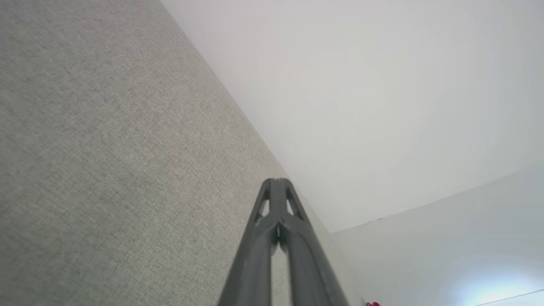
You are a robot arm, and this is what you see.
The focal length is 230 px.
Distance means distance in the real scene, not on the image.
Distance (the spot at pixel 48,299, the spot at pixel 454,201)	37.6 inches
the spot at pixel 443,219 distance from lens	30.3 inches
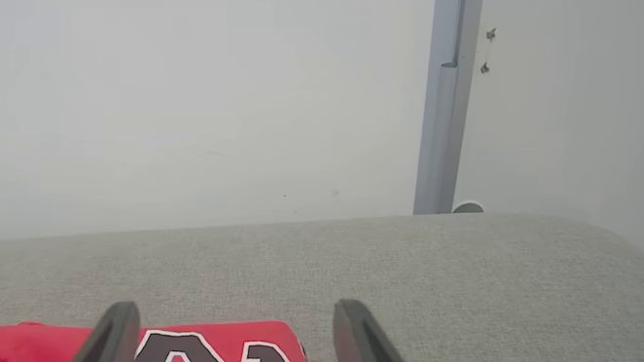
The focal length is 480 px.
Distance (the spot at pixel 410,302, the spot at pixel 377,120)	13.0 inches
the spot at pixel 377,120 distance from lens	25.2 inches
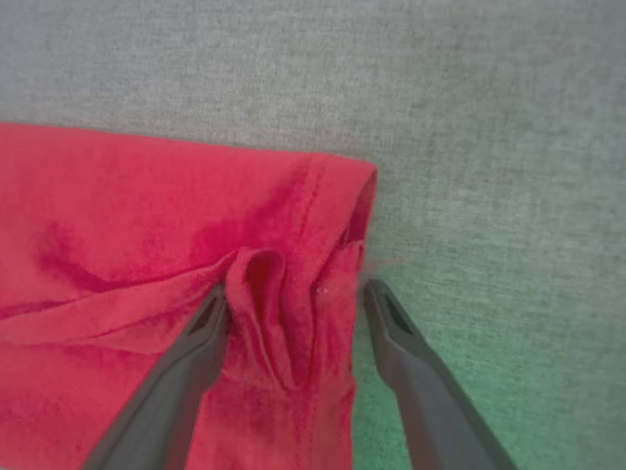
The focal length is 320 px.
Distance (the spot at pixel 310,200, the spot at pixel 207,164)	1.5 inches
the spot at pixel 358,270 distance from lens	3.8 inches
